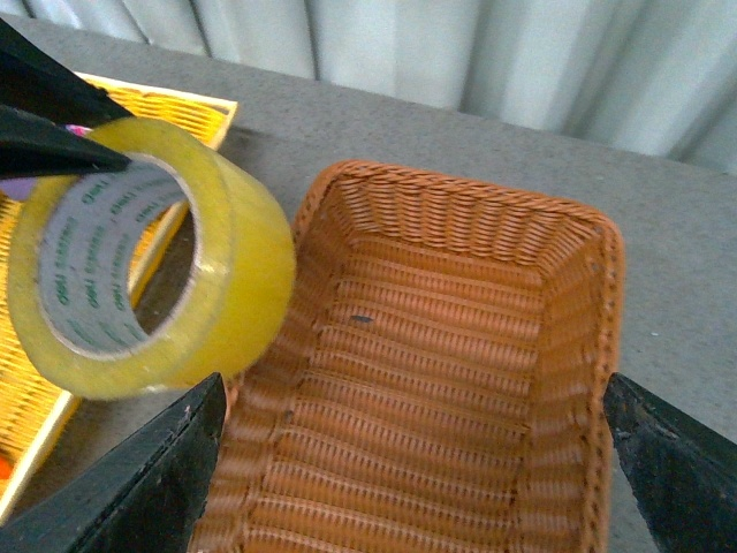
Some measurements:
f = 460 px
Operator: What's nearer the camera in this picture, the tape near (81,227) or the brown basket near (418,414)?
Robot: The tape is the nearer one.
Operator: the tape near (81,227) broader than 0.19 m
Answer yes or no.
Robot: no
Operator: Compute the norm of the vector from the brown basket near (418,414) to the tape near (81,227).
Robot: Looks like 9.6 in.
